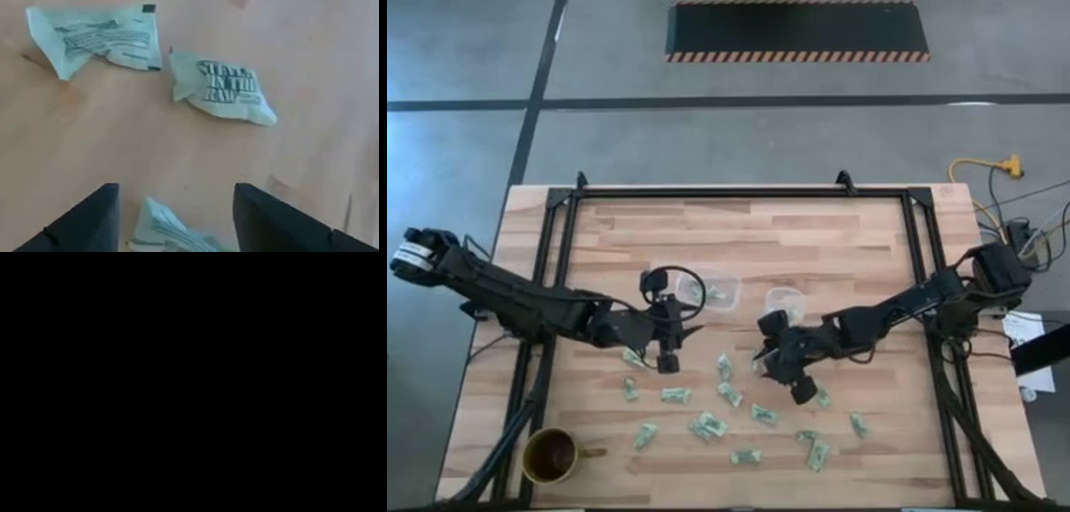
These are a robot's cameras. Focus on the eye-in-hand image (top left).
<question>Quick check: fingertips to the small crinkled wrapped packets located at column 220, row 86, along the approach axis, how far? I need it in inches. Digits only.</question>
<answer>2.5</answer>
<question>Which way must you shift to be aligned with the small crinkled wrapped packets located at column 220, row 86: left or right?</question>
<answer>right</answer>
